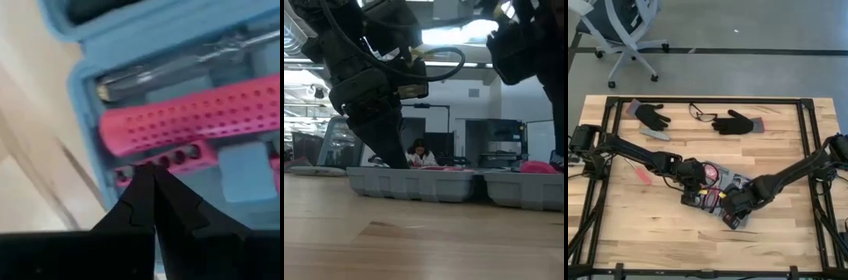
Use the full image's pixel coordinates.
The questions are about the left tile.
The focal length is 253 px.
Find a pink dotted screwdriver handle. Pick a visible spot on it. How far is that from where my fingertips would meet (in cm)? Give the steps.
Where the fingertips would meet: at (155, 183), depth ≈ 10.9 cm
Pink dotted screwdriver handle: at (233, 109), depth ≈ 9.8 cm
Forward = object depth − fingertip depth = 9.8 − 10.9 = -1.1 cm
Right of the fingertips ≈ 2.9 cm
Down from the fingertips ≈ -3.1 cm
Straight-line distance = √(forward² + right² + down²) = √((-1.1)² + 2.9² + (-3.1)²) = 4.4 cm
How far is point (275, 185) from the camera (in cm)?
10.4
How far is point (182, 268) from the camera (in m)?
0.07
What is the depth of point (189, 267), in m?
0.06
